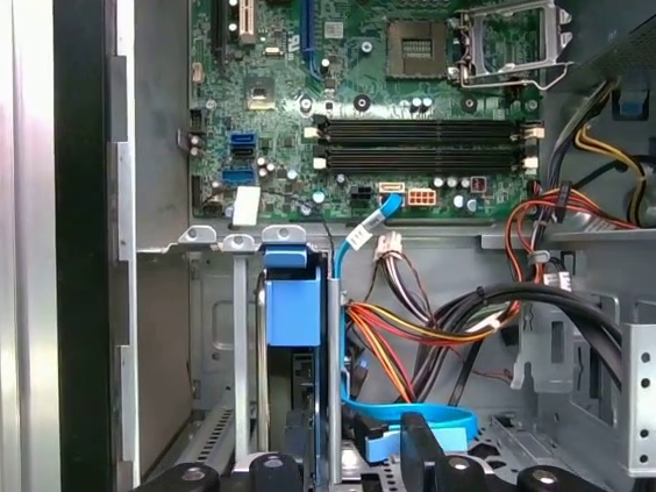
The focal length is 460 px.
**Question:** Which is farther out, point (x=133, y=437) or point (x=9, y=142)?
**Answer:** point (x=9, y=142)

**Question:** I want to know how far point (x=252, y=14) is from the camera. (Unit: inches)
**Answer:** 12 inches

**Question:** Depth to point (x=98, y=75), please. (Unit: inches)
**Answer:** 6 inches

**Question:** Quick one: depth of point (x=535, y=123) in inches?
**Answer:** 12 inches

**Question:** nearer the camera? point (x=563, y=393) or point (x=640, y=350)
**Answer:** point (x=640, y=350)

